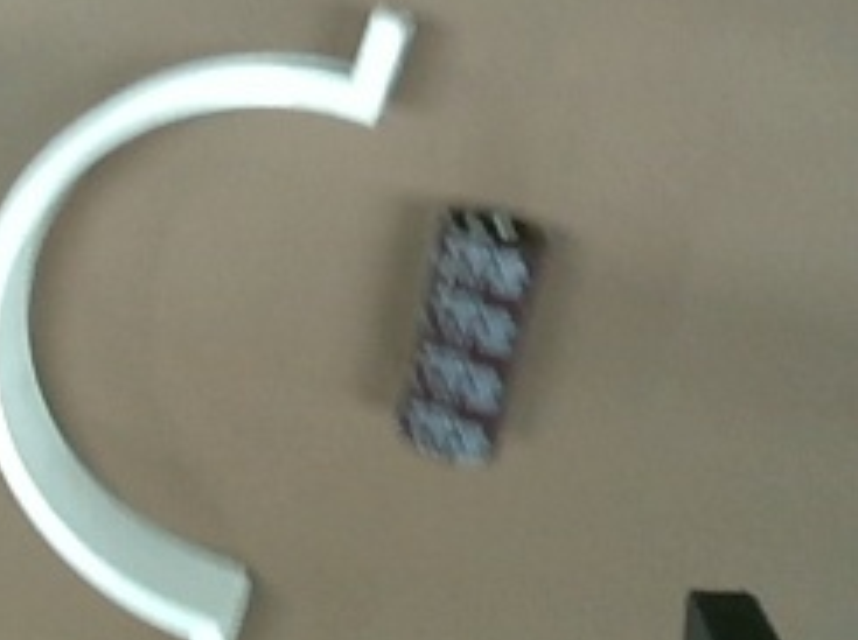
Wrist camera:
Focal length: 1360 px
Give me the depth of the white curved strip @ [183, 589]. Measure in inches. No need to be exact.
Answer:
15 in
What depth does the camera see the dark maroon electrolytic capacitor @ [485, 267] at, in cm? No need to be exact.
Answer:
34 cm
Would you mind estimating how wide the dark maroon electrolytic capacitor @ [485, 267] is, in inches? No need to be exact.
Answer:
1 in
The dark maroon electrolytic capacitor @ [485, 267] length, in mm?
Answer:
66 mm
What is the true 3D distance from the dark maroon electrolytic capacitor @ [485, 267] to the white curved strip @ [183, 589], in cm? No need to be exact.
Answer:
13 cm
